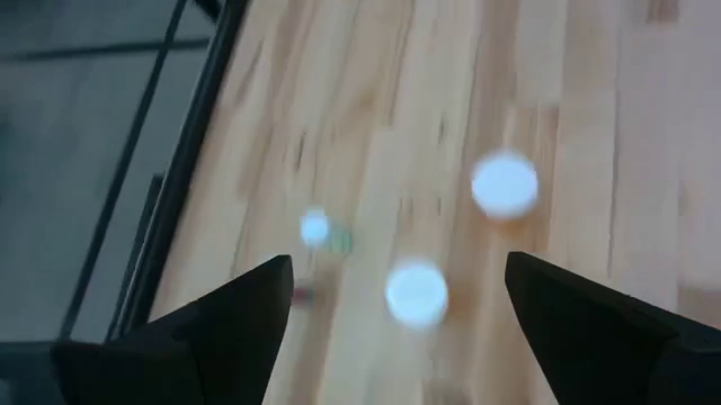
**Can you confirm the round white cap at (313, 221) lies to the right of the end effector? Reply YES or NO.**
NO

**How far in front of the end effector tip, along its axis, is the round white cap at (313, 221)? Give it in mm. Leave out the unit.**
189

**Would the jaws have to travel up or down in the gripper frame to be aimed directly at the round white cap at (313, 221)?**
down

